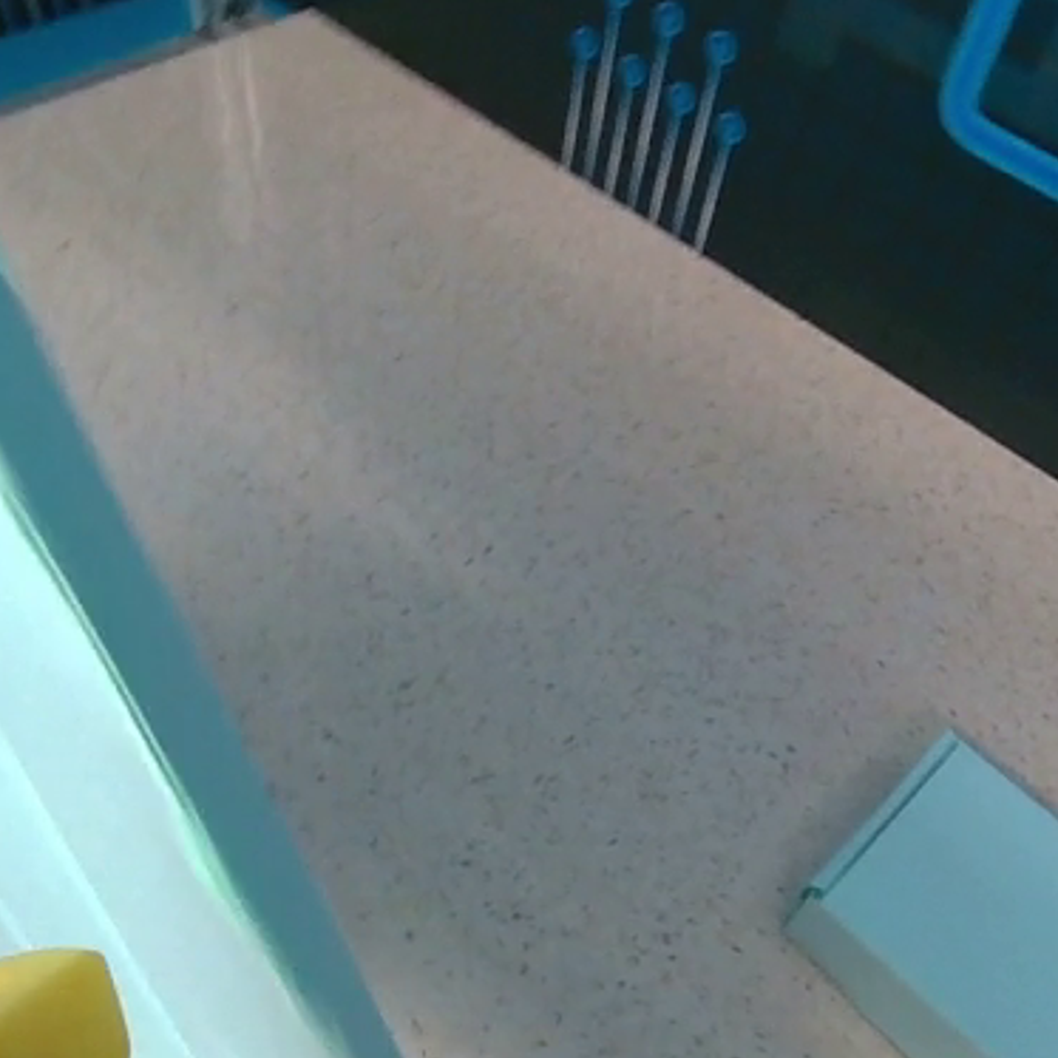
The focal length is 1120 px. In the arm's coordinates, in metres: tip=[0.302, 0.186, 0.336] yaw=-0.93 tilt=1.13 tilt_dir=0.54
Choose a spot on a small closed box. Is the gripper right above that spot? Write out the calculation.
Small closed box: at (1016, 1008)
Where the gripper would land: below the picture
Error right in the picture ~ 0.184 m
Error up in the picture ~ 0.095 m
Picture right, in the arm's axes = (cos(yaw), sin(yaw)) = (cos(-0.93), sin(-0.93)) = (0.598, -0.802)
Picture up, in the arm's axes = (-sin(yaw), cos(yaw)) = (0.802, 0.598)
Move = error right * picture right + error up * picture up = 0.184 * (0.598, -0.802) + 0.095 * (0.802, 0.598) = (0.186, -0.091) m
New position = tip + move = (0.302, 0.186) + (0.186, -0.091) = (0.488, 0.095) m
Length of the move = sqrt(0.186**2 + (-0.091)**2) = 0.207 m
Lined up (within 0.02 m)? 0.207 >= 0.02, so no
